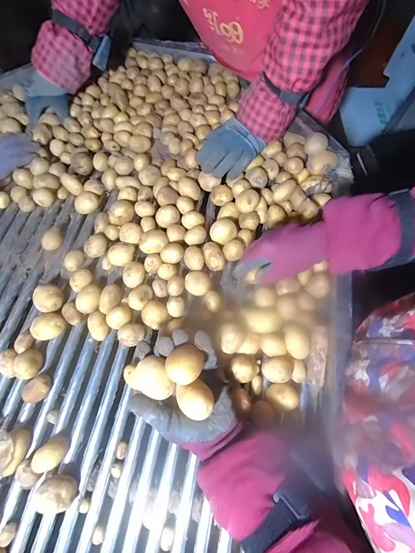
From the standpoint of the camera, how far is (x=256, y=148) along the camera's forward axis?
55.6 cm

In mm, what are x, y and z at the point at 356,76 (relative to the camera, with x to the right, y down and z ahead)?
(884, -1188, 1587)

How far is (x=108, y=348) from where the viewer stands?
1.538 ft

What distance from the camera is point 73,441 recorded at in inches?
16.21

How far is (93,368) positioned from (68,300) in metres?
0.131

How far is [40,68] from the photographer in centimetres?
56.9

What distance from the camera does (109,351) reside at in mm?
469

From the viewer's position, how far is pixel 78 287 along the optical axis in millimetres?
483

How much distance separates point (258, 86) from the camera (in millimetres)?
503

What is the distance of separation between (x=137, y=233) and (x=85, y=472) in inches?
15.57

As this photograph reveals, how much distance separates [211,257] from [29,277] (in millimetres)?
359

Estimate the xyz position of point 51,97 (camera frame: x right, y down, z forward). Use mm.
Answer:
(-360, -414, 616)

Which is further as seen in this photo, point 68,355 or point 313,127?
point 313,127

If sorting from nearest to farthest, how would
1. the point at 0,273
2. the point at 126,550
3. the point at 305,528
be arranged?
1. the point at 305,528
2. the point at 126,550
3. the point at 0,273

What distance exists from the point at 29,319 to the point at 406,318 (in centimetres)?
55.5

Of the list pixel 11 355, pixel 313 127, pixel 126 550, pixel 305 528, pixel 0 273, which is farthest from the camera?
pixel 313 127

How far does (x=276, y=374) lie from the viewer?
40.1cm

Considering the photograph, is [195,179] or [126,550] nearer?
[126,550]

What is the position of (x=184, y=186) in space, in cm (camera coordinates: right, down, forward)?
(-4.7, -18.3, 54.1)

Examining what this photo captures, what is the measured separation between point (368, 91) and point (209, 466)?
163.7cm

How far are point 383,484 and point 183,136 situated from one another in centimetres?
65.4

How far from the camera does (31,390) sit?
414 mm

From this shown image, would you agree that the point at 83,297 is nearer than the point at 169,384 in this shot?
No
